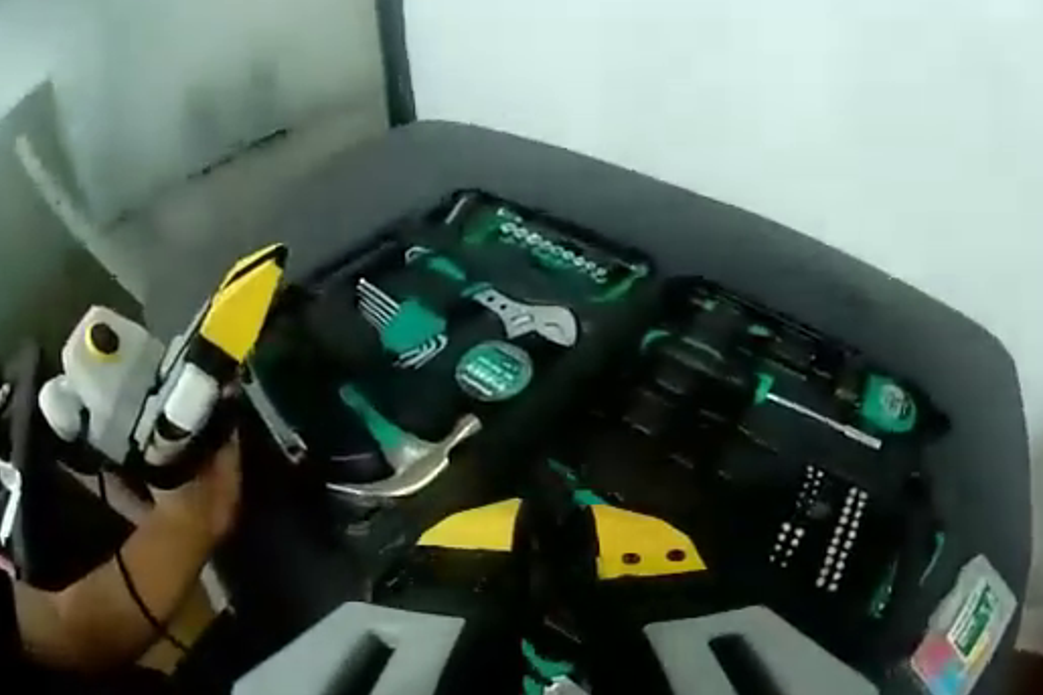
- camera-nearest of the hammer and the open black toolbox: the hammer
- the round tape measure width estimate: 6 cm
- distance camera to the screwdriver: 27 cm
- straight-line distance the adjustable wrench seen at (521, 313) to the open black toolbox seen at (632, 355): 10 cm
- 3D dist the screwdriver seen at (831, 416) to the round tape measure seen at (495, 373): 25 cm
